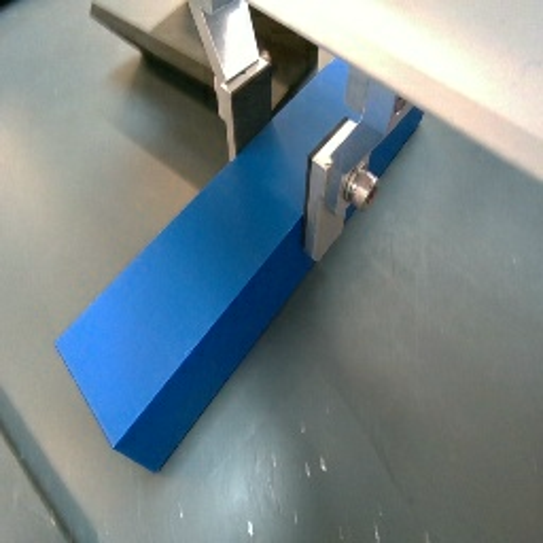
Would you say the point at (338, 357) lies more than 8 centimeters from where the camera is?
yes
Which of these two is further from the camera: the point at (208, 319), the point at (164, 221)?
the point at (164, 221)
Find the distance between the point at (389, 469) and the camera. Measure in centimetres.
12.2 centimeters
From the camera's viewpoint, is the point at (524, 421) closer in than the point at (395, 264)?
yes
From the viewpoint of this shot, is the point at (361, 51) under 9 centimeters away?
yes
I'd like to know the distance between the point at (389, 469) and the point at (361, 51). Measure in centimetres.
10.9 centimeters
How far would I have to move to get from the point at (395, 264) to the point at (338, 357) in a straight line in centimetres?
4.7 centimeters
